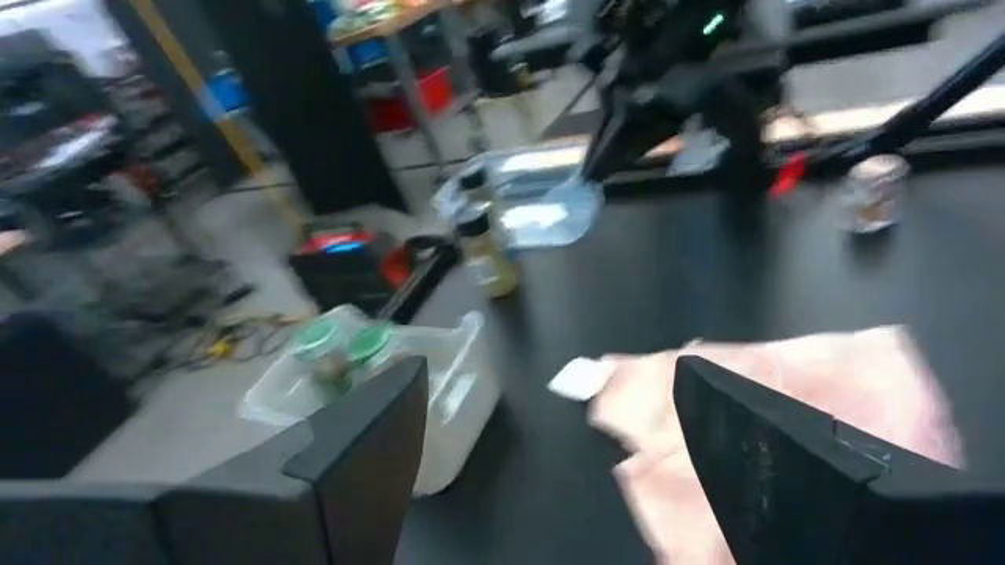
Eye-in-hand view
### Suppose the picture is shown in a mirror. Does the green-lidded jar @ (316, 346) then appear on the right?
yes

### To tow the green-lidded jar further from the centre of the photo, which side of it should the rope be tied to, left or right?
left

